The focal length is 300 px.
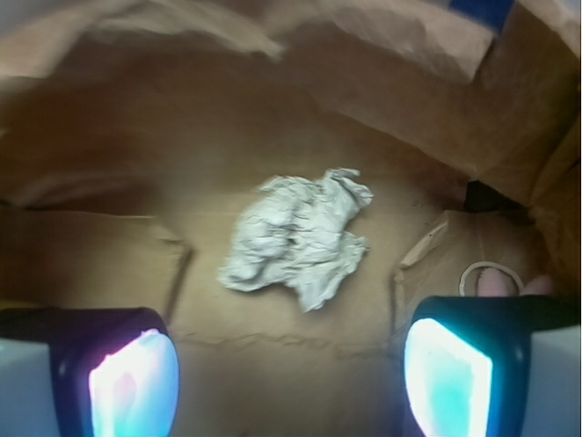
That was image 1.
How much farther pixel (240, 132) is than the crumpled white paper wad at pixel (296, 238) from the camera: 2.5 centimetres.
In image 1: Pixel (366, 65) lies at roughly 8.9 centimetres from the camera.
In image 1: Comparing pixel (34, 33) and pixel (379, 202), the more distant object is pixel (379, 202).
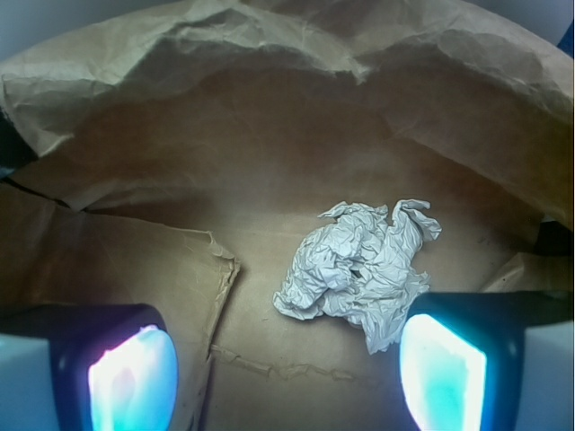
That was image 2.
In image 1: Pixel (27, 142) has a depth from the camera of 10.9 centimetres.
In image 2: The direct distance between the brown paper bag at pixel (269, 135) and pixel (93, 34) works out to 7.3 centimetres.
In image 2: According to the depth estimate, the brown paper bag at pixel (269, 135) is 12.7 centimetres from the camera.
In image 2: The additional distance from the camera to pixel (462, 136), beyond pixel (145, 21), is 2.5 centimetres.
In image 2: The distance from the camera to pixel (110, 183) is 14.5 centimetres.
